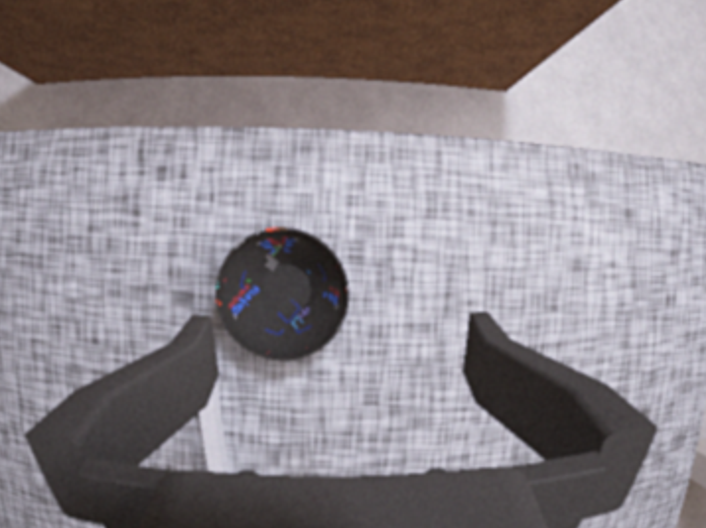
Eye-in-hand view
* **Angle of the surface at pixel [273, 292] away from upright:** 89°
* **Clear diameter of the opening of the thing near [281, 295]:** 91 millimeters
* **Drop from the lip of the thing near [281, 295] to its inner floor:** 38 millimeters
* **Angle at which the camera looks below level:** 85°
